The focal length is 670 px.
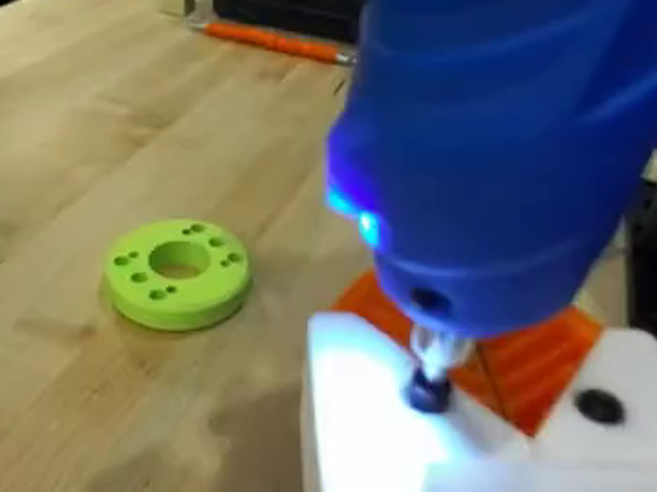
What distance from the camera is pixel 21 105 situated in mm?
578

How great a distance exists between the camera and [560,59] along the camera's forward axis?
2.94 inches

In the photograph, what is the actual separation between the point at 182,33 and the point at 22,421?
21.62 inches

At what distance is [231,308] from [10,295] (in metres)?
0.134

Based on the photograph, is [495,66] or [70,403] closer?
[495,66]

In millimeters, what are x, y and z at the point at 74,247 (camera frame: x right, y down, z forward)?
(-169, 1, 431)

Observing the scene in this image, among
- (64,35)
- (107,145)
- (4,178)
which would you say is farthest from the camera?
(64,35)

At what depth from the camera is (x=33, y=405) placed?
330 mm

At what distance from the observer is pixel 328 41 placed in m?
0.785

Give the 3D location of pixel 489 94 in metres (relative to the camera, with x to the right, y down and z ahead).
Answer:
(0.019, -0.018, 0.079)

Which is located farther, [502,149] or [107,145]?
[107,145]

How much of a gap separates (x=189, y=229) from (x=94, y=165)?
0.444ft

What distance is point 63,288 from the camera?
1.312 feet

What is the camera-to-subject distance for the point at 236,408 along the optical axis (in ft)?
1.138

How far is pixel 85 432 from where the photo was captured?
32.2 cm

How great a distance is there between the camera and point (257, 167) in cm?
53.8

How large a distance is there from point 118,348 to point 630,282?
338mm

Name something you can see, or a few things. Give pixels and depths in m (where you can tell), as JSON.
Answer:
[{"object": "holder", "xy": [504, 439]}, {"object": "green disc", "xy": [178, 273], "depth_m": 0.417}]
